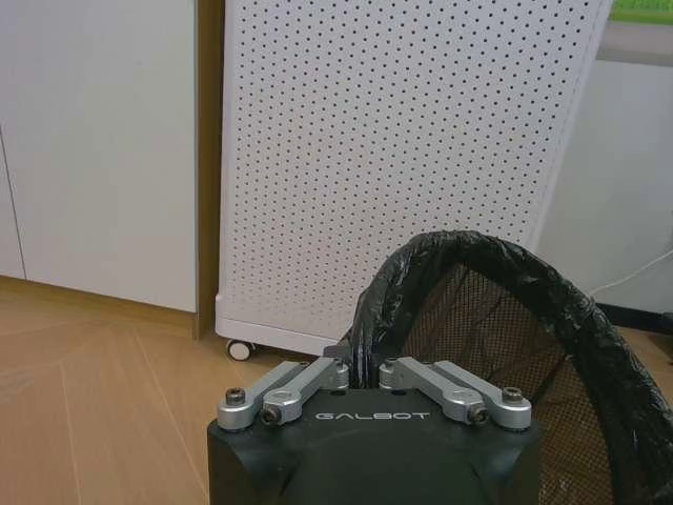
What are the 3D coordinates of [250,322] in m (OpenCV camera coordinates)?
(-0.170, 0.124, 0.800)

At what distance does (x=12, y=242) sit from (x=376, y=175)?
0.779 meters

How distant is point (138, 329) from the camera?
0.897m

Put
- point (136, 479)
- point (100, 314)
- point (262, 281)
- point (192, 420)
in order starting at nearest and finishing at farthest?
point (136, 479) → point (192, 420) → point (262, 281) → point (100, 314)

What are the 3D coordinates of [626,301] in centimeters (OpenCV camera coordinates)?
(82.7, 12.4, 118.2)

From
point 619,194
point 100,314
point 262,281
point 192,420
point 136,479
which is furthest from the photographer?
point 619,194

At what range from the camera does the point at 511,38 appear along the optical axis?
57.2cm

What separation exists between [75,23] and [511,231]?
0.800 meters

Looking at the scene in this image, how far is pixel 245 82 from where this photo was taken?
2.126 ft

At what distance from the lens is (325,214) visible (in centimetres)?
70.1

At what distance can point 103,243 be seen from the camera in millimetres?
827

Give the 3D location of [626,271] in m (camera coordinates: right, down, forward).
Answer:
(0.808, 0.038, 1.155)

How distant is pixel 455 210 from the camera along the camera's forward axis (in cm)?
66.4

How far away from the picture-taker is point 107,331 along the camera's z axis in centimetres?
87.5

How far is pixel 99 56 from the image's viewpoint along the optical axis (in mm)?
699

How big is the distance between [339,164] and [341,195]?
5.0 centimetres

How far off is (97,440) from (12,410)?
159mm

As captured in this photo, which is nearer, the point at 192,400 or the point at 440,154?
the point at 440,154

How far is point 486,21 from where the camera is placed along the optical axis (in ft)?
1.868

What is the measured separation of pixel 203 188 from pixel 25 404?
458mm

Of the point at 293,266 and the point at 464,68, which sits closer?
the point at 464,68

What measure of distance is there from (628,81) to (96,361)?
1.348 metres

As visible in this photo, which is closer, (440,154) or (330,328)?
(440,154)
